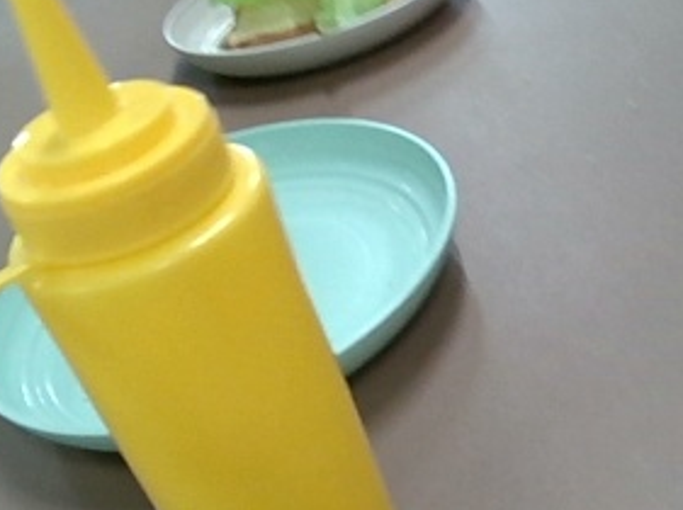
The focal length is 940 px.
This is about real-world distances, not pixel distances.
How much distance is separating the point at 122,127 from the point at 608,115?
0.314m

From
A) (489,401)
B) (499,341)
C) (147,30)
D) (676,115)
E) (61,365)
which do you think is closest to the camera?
(489,401)

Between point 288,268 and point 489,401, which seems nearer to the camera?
point 288,268

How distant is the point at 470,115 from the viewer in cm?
46.4

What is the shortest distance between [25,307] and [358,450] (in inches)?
9.64

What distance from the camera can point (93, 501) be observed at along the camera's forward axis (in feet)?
1.030

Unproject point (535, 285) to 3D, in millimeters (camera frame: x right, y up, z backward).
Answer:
(71, -11, -338)

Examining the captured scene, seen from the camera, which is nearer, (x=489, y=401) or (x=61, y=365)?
(x=489, y=401)

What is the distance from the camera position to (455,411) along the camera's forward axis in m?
0.298

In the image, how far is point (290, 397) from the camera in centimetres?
17.5

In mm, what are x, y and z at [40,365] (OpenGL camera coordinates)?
(-117, -44, -372)

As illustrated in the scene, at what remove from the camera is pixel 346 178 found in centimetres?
42.1

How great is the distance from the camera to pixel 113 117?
0.158 metres

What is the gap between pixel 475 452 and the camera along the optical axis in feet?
0.920

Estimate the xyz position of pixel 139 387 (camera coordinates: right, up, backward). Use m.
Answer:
(-0.035, -0.023, -0.164)

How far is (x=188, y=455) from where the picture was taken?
0.173 metres

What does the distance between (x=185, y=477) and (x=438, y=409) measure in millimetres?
138

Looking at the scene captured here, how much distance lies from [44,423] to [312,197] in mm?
159

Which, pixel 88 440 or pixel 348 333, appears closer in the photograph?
pixel 88 440

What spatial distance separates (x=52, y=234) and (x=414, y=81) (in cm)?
38.4

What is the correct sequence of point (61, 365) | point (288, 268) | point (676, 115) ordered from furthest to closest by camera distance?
point (676, 115), point (61, 365), point (288, 268)

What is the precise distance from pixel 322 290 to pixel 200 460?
193mm

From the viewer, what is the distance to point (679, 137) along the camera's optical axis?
391mm
